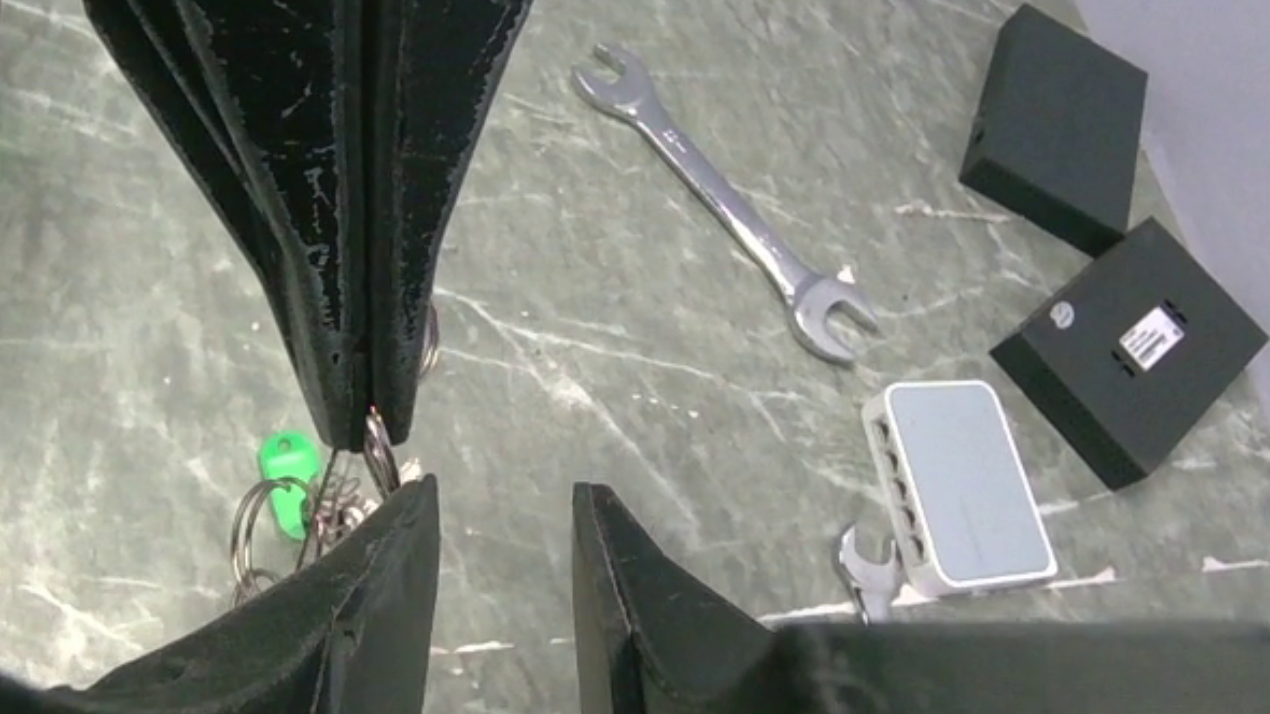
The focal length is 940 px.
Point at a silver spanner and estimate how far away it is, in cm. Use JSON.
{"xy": [812, 293], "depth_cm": 49.9}
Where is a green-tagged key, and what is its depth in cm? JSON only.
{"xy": [287, 454], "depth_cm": 39.2}
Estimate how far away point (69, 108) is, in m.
0.437
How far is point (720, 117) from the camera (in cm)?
54.3
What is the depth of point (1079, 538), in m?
0.487
